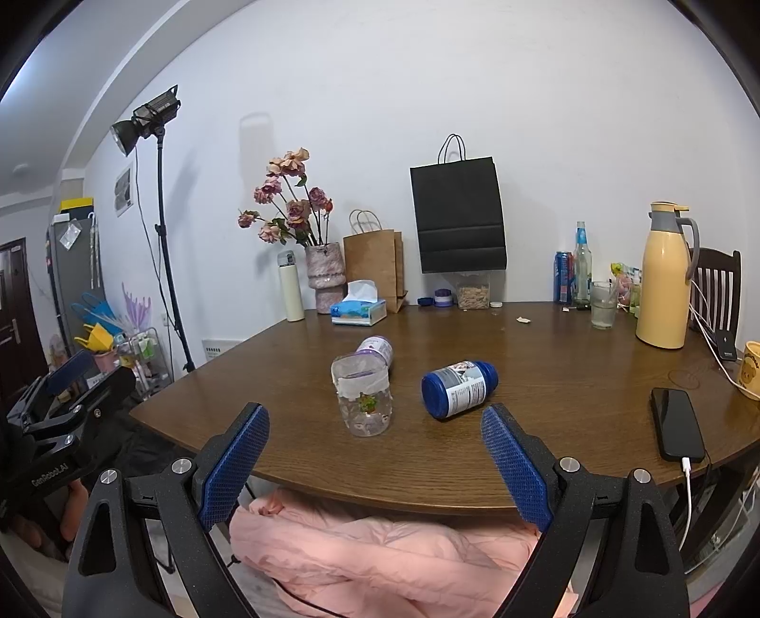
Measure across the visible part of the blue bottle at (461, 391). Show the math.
Real size ~ 6.0 cm
Edges: (453, 364), (467, 409)
Apparent size = sqrt((467 - 453)**2 + (409 - 364)**2) = 47 px
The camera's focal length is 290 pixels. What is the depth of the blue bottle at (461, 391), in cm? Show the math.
Depth = focal length * real size / apparent size = 290 * 6.0 / 47 = 37.0 cm
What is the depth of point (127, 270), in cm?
155.4
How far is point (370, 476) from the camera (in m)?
0.278
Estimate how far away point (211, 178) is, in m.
1.106
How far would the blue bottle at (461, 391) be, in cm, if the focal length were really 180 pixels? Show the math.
Depth = focal length * real size / apparent size = 180 * 6.0 / 47 = 23.0 cm
